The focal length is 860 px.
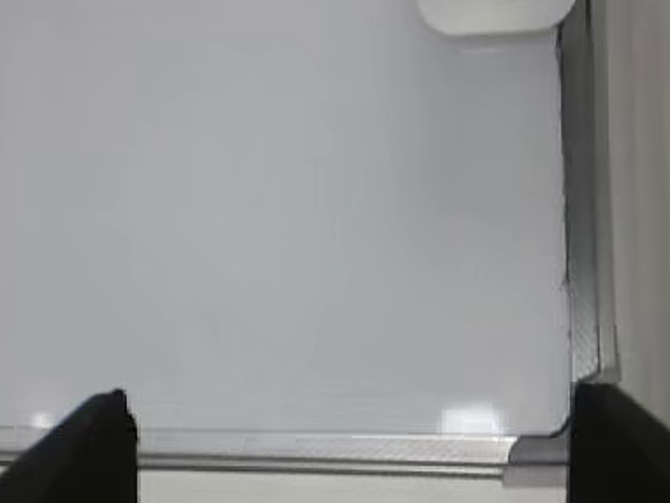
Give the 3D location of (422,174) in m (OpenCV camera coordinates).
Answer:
(0.039, -0.034, 0.377)

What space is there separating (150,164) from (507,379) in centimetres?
19.0

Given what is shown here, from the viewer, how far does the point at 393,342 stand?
1.242 ft

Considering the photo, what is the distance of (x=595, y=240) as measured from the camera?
14.09 inches

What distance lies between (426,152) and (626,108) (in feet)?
0.282

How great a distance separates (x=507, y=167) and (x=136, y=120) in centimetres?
17.4

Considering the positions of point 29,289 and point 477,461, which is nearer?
point 477,461

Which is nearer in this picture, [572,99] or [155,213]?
[572,99]

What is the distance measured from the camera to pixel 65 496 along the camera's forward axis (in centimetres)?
9.4

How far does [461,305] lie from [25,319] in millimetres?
209

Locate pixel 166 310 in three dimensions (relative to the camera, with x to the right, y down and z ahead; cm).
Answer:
(-7.8, 2.7, 40.3)

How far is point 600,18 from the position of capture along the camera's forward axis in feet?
1.192

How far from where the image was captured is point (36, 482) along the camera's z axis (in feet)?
0.303

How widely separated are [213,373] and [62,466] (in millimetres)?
305

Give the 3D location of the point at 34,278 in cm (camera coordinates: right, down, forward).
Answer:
(-14.4, 1.3, 41.9)

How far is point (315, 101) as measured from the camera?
0.389m

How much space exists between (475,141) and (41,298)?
21.8 cm

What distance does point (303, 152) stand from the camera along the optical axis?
39.0 cm

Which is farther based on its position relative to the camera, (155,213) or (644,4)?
(155,213)

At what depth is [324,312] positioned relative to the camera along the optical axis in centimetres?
38.6

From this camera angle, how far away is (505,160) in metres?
0.369
